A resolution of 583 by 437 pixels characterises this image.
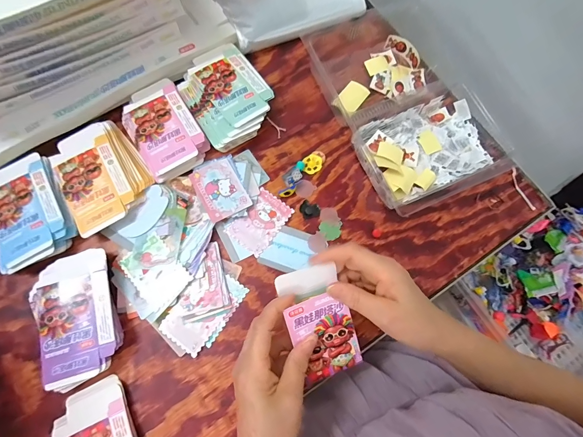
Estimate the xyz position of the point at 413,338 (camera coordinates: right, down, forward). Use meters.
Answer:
(0.111, 0.109, 0.272)

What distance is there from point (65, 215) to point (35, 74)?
19.0cm

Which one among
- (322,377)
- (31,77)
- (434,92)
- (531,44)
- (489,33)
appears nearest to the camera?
(322,377)

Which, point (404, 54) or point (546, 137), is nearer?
point (404, 54)

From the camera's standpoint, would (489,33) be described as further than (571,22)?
Yes

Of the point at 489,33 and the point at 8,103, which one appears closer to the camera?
the point at 8,103

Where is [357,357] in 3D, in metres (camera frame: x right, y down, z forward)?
(0.070, 0.147, 0.316)

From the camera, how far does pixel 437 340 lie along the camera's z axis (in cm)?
27.2

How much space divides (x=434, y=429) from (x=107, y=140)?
20.11 inches

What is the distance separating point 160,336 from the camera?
384 millimetres

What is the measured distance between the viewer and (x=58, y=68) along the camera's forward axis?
1.336 feet

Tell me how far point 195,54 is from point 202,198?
0.777ft

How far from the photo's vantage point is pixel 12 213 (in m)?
0.400

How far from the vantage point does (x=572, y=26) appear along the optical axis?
1.721 ft

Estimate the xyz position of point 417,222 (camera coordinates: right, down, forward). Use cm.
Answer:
(19.0, 0.6, 44.9)

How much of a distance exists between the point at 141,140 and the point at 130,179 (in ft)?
0.202

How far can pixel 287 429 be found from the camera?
25.3cm

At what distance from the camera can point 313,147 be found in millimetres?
474

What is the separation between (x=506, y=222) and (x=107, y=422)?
0.594m

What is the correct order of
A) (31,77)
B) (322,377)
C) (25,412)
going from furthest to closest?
(31,77)
(25,412)
(322,377)

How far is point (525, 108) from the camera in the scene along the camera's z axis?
0.751 m

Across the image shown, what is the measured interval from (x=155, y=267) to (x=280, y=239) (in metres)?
0.172

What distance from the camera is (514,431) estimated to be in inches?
7.99
